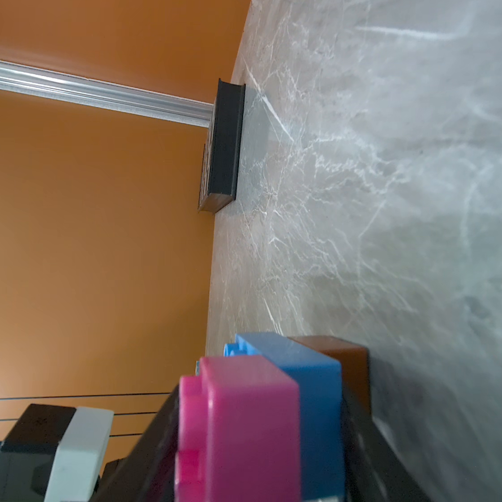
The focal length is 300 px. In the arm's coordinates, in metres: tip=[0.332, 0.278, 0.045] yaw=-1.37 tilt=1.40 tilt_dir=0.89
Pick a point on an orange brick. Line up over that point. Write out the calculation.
Orange brick: at (356, 373)
Going straight down, the gripper lands at: (357, 397)
Error right in the picture ≈ 0.001 m
Error up in the picture ≈ 0.007 m
Picture right, in the arm's axes = (cos(yaw), sin(yaw)) = (cos(-1.37), sin(-1.37)) = (0.199, -0.980)
Picture up, in the arm's axes = (-sin(yaw), cos(yaw)) = (0.980, 0.199)
Move = error right × picture right + error up × picture up = 0.001 × (0.199, -0.980) + 0.007 × (0.980, 0.199) = (0.007, 0.000) m
Target = tip + move = (0.332, 0.278) + (0.007, 0.000) = (0.339, 0.278) m
Length of the move = √(0.007² + 0.000²) = 0.007 m
Lined up already (within 0.02 m)? 0.007 < 0.02, so yes
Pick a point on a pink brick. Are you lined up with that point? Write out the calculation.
Pink brick: at (242, 429)
Going straight down, the gripper lands at: (357, 397)
Error right in the picture ≈ 0.031 m (as if seen from straight overhead; perspective puts the point's pixel left of the landing spot)
Error up in the picture ≈ -0.002 m
Picture right, in the arm's axes = (cos(yaw), sin(yaw)) = (cos(-1.37), sin(-1.37)) = (0.199, -0.980)
Picture up, in the arm's axes = (-sin(yaw), cos(yaw)) = (0.980, 0.199)
Move = error right × picture right + error up × picture up = 0.031 × (0.199, -0.980) + (-0.002) × (0.980, 0.199) = (0.004, -0.031) m
Target = tip + move = (0.332, 0.278) + (0.004, -0.031) = (0.336, 0.247) m
Length of the move = √(0.004² + (-0.031)²) = 0.031 m
Lined up (within 0.02 m)? 0.031 ≥ 0.02, so no
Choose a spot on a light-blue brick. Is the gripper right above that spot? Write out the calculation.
Light-blue brick: at (311, 384)
Going straight down, the gripper lands at: (357, 397)
Error right in the picture ≈ 0.018 m (as if seen from straight overhead; perspective puts the point's pixel left of the landing spot)
Error up in the picture ≈ 0.004 m
Picture right, in the arm's axes = (cos(yaw), sin(yaw)) = (cos(-1.37), sin(-1.37)) = (0.199, -0.980)
Picture up, in the arm's axes = (-sin(yaw), cos(yaw)) = (0.980, 0.199)
Move = error right × picture right + error up × picture up = 0.018 × (0.199, -0.980) + 0.004 × (0.980, 0.199) = (0.008, -0.017) m
Target = tip + move = (0.332, 0.278) + (0.008, -0.017) = (0.340, 0.261) m
Length of the move = √(0.008² + (-0.017)²) = 0.019 m
Lined up (within 0.02 m)? 0.019 < 0.02, so yes
